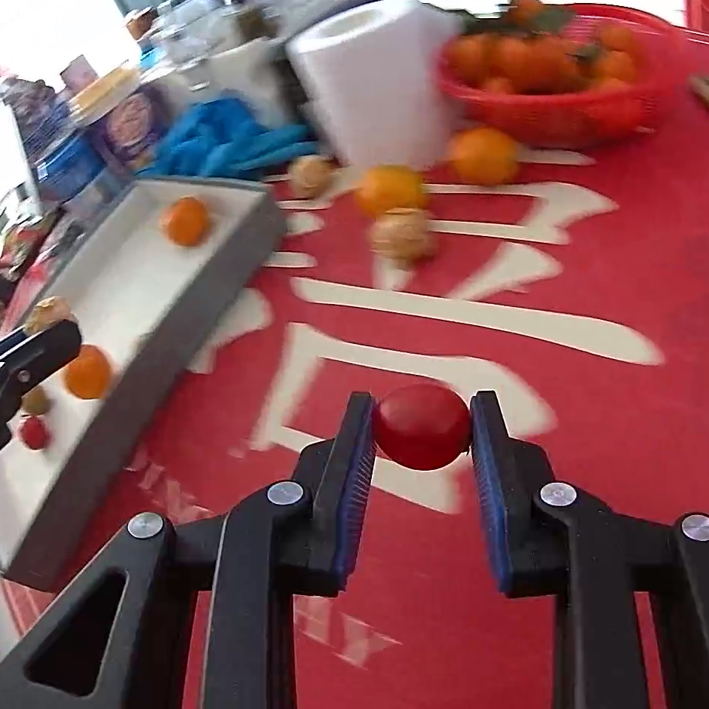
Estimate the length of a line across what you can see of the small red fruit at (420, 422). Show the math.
Real size ≈ 2.3 cm
Edge pixels: (408, 385), (436, 469)
Size in the image = √((436 − 408)² + (469 − 385)²) = 89 px
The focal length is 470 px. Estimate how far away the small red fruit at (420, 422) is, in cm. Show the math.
Depth = focal length × real size ÷ size in the image = 470 × 2.3 ÷ 89 = 12.1 cm
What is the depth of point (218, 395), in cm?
21.5
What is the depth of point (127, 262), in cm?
33.1
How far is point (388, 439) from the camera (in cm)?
11.4
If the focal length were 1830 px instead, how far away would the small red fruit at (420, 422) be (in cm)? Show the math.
Depth = focal length × real size ÷ size in the image = 1830 × 2.3 ÷ 89 = 47.3 cm
